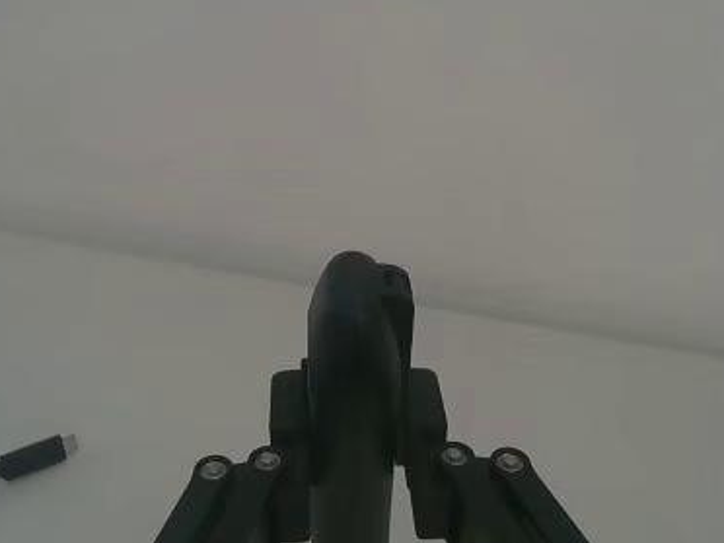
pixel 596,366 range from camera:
398 millimeters
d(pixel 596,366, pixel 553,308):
74 millimeters
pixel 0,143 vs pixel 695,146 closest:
pixel 695,146
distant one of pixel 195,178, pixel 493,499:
pixel 195,178
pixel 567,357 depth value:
405 millimeters
